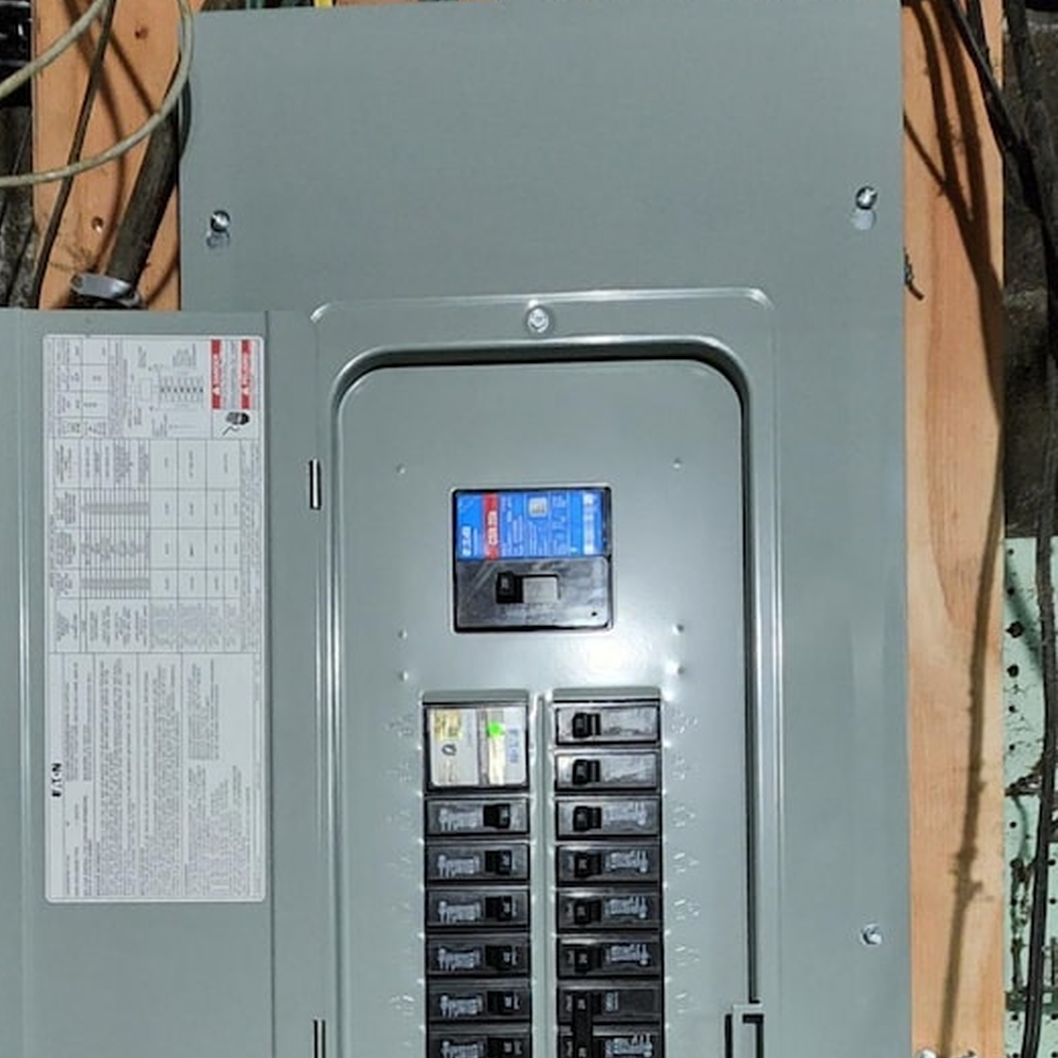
the white label sticker at pixel column 155, row 618 grip opening:
4.6 inches
the white label sticker at pixel column 155, row 618 → the gray metal breaker box at pixel column 419, row 969 length:
9.5 inches
length of the white label sticker at pixel column 155, row 618:
12.2 inches
